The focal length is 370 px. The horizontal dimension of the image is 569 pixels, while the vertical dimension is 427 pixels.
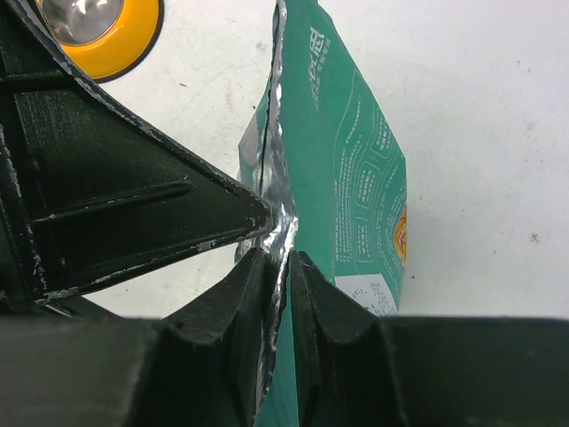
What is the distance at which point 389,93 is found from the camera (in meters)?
0.51

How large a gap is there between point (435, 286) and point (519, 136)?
0.739 feet

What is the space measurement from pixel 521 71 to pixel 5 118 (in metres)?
0.58

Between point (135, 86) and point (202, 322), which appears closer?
point (202, 322)

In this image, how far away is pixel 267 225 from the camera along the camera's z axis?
0.14 m

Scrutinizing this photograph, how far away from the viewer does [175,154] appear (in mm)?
127

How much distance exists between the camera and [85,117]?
0.11m

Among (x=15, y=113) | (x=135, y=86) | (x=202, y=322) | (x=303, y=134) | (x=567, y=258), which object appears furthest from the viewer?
(x=135, y=86)

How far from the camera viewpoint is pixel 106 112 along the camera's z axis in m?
0.11

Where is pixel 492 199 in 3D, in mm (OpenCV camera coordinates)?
(268, -18, 474)

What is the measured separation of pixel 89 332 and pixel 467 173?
1.714ft

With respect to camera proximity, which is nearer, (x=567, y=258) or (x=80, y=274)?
(x=80, y=274)

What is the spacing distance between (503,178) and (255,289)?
0.48 meters

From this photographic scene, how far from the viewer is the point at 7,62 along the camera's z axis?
99 mm

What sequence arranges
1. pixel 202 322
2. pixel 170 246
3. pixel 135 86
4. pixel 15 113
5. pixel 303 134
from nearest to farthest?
pixel 202 322 → pixel 15 113 → pixel 170 246 → pixel 303 134 → pixel 135 86

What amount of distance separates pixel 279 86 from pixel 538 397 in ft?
0.43

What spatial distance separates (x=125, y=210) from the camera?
12.1 centimetres

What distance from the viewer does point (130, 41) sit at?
1.792ft

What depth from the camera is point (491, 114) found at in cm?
48.8

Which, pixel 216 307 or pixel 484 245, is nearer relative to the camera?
pixel 216 307

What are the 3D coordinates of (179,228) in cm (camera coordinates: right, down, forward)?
(-3.7, 0.5, 13.0)

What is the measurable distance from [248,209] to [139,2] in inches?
21.54

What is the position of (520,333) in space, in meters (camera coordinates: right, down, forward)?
(0.021, 0.011, 0.033)
